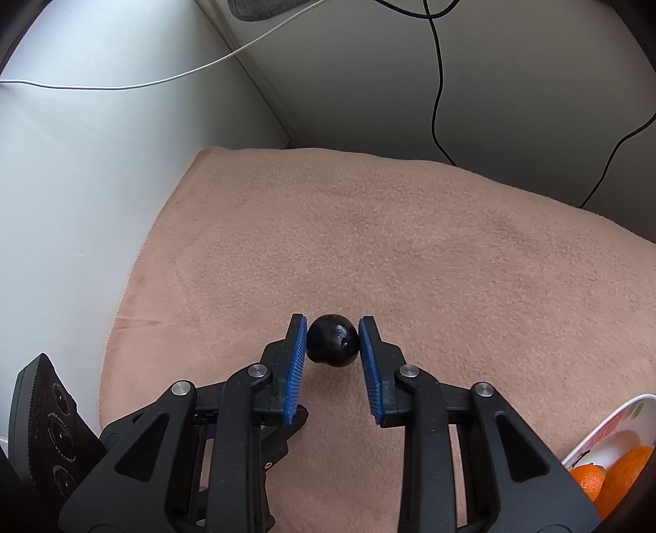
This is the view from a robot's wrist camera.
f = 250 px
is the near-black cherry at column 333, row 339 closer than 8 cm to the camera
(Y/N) N
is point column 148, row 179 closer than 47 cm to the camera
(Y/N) Y
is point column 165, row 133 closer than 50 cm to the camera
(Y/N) Y
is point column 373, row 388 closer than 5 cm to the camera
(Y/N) N
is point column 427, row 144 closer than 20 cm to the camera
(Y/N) N
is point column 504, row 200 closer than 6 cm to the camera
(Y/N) N
